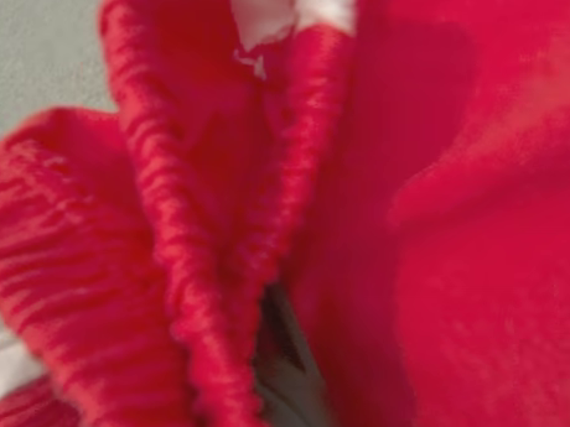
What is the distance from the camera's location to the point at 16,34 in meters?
0.284

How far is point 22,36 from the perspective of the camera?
0.915 feet

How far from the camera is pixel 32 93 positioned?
253mm

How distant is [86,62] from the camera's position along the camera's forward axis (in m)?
0.228
